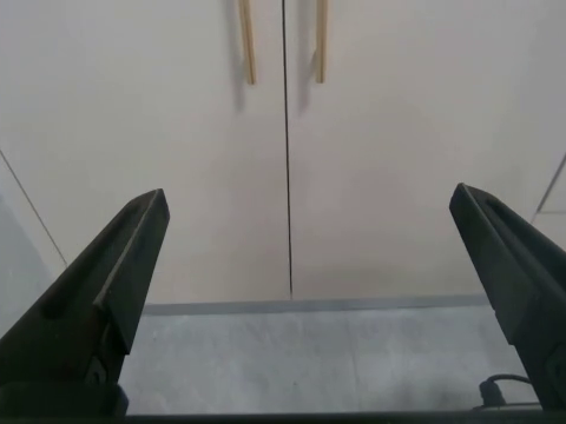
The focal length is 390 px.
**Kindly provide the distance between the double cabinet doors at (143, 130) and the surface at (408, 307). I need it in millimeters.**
Approx. 652 mm

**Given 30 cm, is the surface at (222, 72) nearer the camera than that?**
No

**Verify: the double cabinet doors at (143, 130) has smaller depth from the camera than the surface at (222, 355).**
Yes

